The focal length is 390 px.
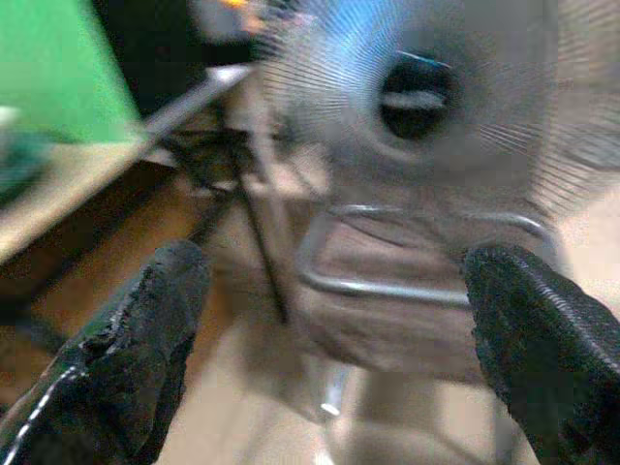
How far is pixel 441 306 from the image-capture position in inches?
20.30

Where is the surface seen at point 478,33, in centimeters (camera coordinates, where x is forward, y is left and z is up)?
(38.8, -16.7, 19.3)

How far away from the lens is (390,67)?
44.1 cm

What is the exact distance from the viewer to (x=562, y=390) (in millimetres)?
66

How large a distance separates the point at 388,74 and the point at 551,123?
178mm

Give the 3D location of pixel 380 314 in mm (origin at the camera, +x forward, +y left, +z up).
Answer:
(554, -98, -121)

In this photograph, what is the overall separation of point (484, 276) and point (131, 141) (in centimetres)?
48.8

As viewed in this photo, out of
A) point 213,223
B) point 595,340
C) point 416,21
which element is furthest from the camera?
point 213,223

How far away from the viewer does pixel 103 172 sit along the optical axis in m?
0.432

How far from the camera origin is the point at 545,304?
6.9 centimetres

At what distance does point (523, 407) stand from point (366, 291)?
0.492 m

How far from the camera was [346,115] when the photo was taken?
49.1 centimetres

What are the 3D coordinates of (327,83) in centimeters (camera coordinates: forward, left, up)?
(48.6, -2.2, 17.9)

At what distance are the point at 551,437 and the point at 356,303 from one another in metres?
0.506

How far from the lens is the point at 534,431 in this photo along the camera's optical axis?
0.073 meters

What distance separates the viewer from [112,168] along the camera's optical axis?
444 mm

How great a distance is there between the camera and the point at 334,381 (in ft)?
2.901

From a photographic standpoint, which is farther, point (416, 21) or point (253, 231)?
point (253, 231)

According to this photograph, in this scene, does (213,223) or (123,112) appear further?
(213,223)

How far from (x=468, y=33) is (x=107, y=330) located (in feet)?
1.434

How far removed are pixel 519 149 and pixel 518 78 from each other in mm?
76

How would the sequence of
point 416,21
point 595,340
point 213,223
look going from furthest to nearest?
1. point 213,223
2. point 416,21
3. point 595,340

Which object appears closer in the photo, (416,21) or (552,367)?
(552,367)
